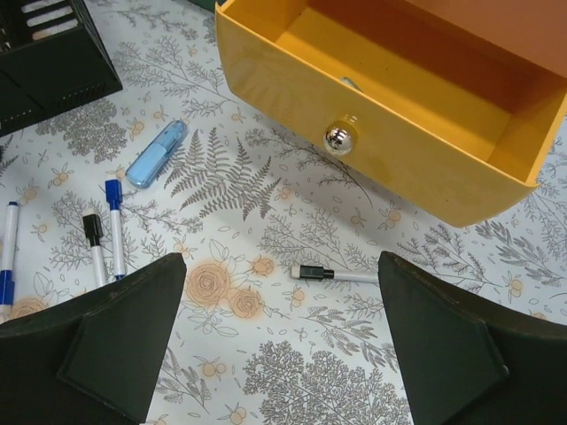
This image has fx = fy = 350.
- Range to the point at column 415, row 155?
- It's 21.9 centimetres away.
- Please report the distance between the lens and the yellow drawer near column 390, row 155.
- The yellow drawer near column 390, row 155 sits about 23.4 centimetres away.
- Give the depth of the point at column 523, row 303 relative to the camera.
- About 34.2 centimetres from the camera.
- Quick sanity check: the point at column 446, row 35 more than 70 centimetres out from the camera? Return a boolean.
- false
